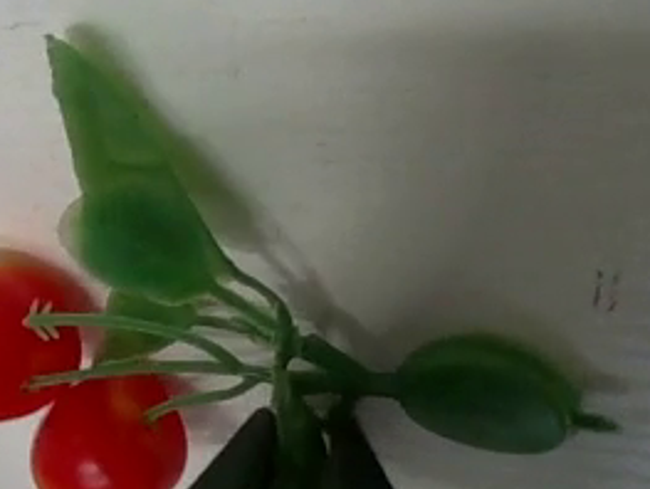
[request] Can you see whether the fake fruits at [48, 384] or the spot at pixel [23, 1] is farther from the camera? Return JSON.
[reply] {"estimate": "fake fruits at [48, 384]"}
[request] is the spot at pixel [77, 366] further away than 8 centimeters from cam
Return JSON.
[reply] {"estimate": true}
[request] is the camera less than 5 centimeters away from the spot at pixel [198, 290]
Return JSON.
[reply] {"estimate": false}
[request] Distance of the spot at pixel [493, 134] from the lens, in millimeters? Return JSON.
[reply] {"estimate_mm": 92}
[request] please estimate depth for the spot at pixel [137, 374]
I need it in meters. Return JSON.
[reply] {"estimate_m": 0.146}
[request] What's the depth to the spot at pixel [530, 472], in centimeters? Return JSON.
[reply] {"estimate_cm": 13.1}
